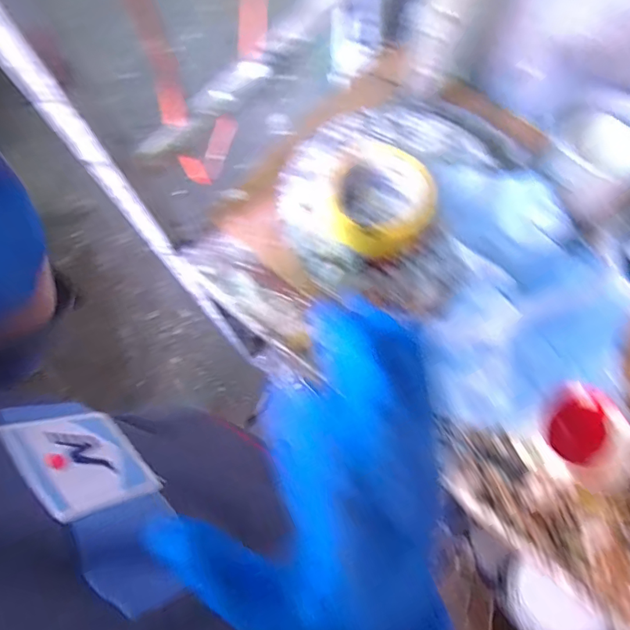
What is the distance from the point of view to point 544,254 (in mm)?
430

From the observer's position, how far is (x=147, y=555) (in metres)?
0.234

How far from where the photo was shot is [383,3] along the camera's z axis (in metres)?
0.557

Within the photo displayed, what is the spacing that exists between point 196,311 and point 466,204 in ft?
3.689

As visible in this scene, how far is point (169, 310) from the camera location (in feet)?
4.789

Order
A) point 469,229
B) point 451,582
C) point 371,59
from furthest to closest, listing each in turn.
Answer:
1. point 451,582
2. point 371,59
3. point 469,229

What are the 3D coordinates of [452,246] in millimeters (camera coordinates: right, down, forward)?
(129, -65, 434)

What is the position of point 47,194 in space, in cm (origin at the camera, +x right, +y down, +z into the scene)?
(-95.9, -43.0, 165.6)

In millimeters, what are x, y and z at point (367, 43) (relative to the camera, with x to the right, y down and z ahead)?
(70, -362, 618)

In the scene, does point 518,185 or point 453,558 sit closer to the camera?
point 518,185

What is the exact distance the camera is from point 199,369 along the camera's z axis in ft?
4.595

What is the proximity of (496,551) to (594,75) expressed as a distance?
2.411ft

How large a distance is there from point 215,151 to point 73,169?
1309 millimetres

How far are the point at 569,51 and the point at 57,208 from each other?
1648mm

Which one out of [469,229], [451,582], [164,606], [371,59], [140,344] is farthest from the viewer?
[140,344]

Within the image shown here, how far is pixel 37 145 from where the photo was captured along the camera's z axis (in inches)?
62.09

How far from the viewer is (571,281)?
43.1cm

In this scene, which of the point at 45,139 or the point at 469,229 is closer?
the point at 469,229

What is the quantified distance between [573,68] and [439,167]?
186mm

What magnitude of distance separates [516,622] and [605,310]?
570 mm

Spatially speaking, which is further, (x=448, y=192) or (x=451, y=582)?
(x=451, y=582)

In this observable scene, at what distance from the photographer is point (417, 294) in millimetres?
442

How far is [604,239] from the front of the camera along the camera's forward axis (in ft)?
1.655
